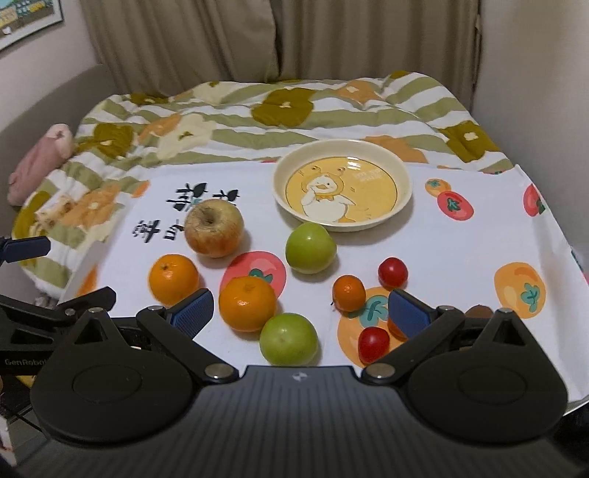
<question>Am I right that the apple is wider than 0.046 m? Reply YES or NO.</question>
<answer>YES</answer>
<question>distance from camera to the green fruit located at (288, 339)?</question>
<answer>roughly 0.214 m</answer>
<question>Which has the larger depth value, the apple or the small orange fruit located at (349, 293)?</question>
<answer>the apple</answer>
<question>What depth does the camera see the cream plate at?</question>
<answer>roughly 0.372 m</answer>
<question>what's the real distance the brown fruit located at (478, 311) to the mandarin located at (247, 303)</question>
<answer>roughly 0.221 m</answer>
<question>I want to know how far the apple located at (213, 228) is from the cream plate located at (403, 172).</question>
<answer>roughly 0.270 m</answer>
